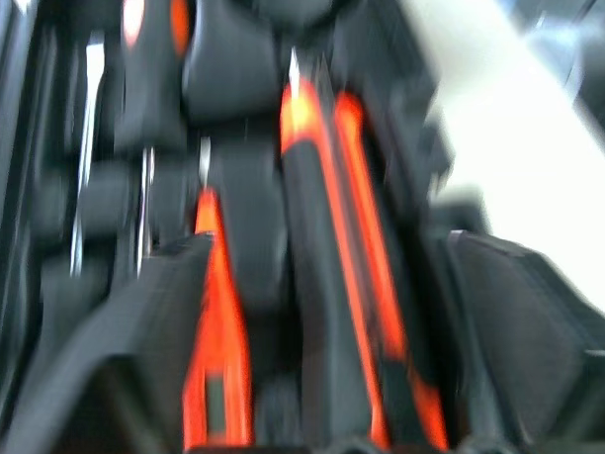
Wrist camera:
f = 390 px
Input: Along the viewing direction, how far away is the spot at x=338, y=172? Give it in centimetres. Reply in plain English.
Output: Looking through the camera, the spot at x=338, y=172 is about 11.8 cm away.
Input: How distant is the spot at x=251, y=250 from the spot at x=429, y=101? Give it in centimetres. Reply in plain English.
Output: Going straight from the spot at x=429, y=101 to the spot at x=251, y=250 covers 7.5 cm.
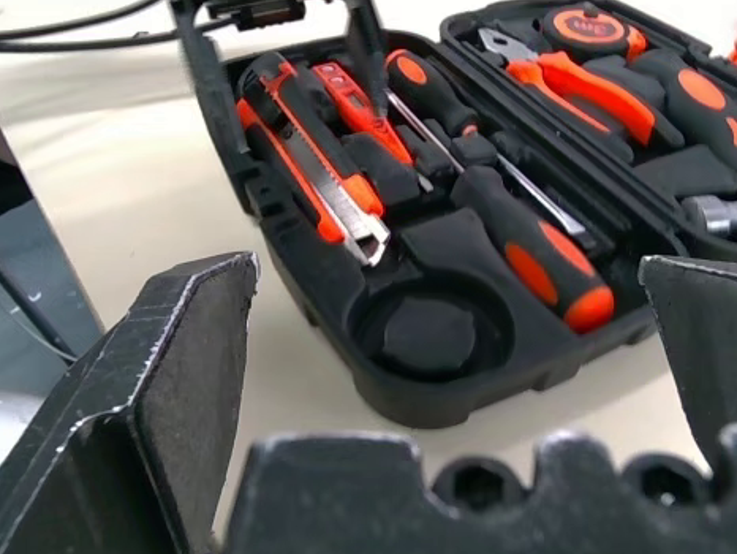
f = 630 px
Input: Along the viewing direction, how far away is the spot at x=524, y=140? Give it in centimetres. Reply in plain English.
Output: Looking through the camera, the spot at x=524, y=140 is about 30.0 cm away.
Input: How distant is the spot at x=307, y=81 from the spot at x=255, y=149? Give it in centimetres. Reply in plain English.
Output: Going straight from the spot at x=255, y=149 to the spot at x=307, y=81 covers 5.7 cm.
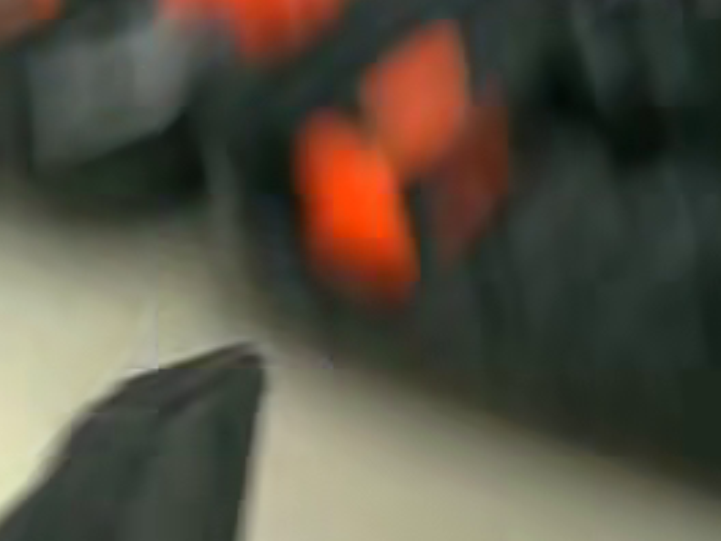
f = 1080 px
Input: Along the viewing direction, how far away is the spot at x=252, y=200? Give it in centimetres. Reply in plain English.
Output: Looking through the camera, the spot at x=252, y=200 is about 18.7 cm away.
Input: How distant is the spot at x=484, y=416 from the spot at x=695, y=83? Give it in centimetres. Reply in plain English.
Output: Going straight from the spot at x=695, y=83 to the spot at x=484, y=416 covers 8.4 cm.
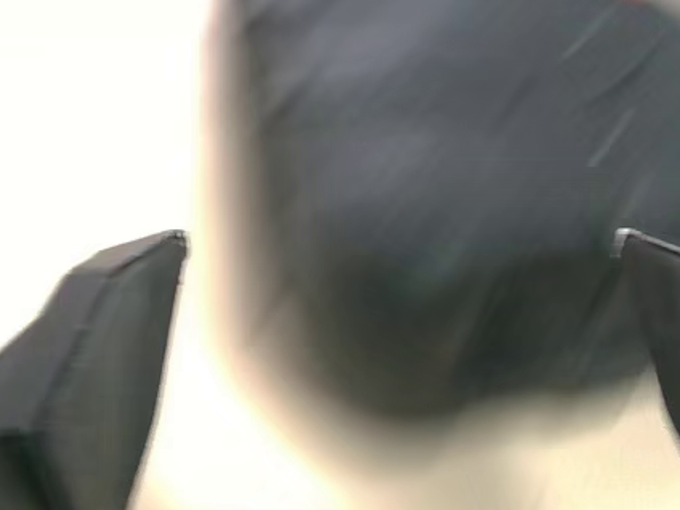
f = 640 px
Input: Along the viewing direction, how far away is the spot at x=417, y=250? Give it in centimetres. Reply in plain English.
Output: Looking through the camera, the spot at x=417, y=250 is about 12.7 cm away.
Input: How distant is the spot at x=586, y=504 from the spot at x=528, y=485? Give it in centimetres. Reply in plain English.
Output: Going straight from the spot at x=528, y=485 to the spot at x=586, y=504 covers 1.2 cm.
